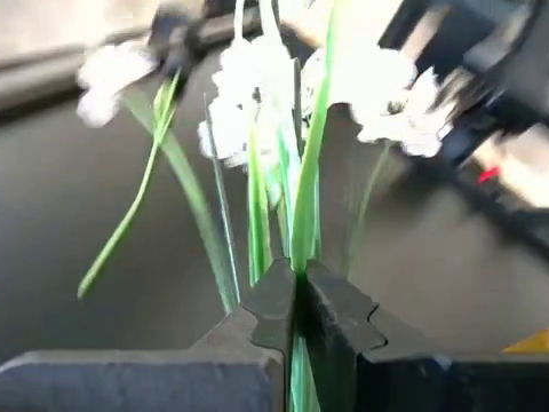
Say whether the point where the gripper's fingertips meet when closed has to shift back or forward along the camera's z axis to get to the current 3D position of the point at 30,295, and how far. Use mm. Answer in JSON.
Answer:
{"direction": "forward", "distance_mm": 149}

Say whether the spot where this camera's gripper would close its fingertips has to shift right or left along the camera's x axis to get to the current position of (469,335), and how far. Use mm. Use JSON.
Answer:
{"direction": "right", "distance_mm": 198}

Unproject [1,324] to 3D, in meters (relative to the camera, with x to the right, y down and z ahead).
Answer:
(-0.184, 0.080, 0.241)

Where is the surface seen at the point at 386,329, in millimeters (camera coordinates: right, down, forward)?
(19, 21, 65)

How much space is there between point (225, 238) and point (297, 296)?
0.875 feet

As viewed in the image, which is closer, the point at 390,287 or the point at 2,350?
the point at 2,350

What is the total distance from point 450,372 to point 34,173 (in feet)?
1.202

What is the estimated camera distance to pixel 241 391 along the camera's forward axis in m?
0.035

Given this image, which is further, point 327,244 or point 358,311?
point 327,244

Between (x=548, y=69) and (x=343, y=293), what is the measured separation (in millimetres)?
538

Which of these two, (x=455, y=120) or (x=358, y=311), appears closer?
(x=358, y=311)

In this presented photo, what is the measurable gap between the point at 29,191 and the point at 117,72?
0.188m

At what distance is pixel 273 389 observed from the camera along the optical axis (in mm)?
35

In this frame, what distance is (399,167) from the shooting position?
1.735 feet

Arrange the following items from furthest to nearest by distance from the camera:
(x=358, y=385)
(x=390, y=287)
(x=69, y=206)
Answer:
(x=390, y=287), (x=69, y=206), (x=358, y=385)

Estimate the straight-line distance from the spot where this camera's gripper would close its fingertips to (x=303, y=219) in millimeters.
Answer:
16

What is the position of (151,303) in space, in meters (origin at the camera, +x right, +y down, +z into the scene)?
(-0.097, 0.077, 0.287)

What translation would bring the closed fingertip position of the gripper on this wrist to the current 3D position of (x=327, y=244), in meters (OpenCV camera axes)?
(0.049, 0.021, 0.287)

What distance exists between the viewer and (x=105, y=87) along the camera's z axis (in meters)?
0.413

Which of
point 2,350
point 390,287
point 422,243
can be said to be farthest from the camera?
point 422,243

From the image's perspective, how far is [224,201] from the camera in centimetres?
37.7

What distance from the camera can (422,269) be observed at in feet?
1.392

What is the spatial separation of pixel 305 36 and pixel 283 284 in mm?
636

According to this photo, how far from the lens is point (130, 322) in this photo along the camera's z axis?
0.273 metres

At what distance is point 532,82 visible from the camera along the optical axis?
46.3cm

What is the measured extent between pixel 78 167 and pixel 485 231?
50.8cm

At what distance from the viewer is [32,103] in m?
0.357
